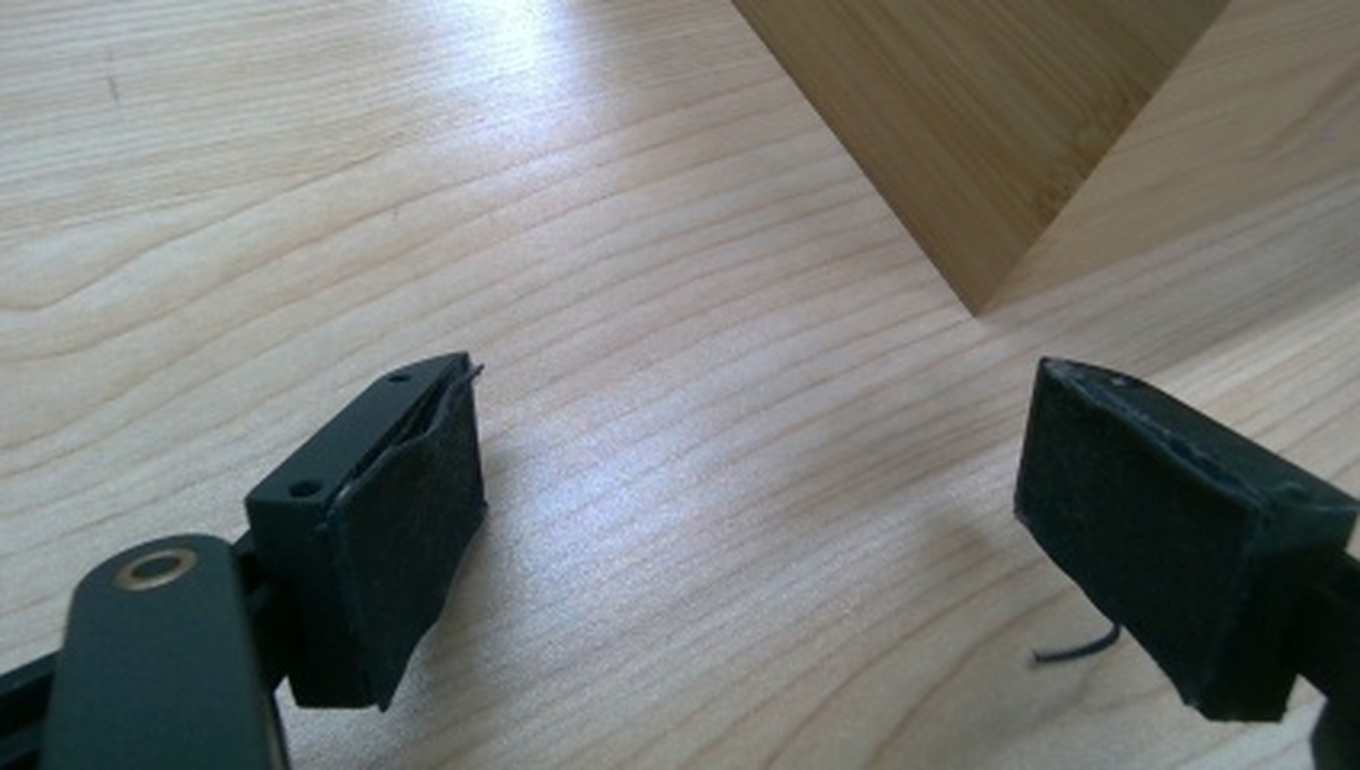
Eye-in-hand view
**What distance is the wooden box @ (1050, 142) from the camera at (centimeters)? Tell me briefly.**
Around 10.0 centimeters.

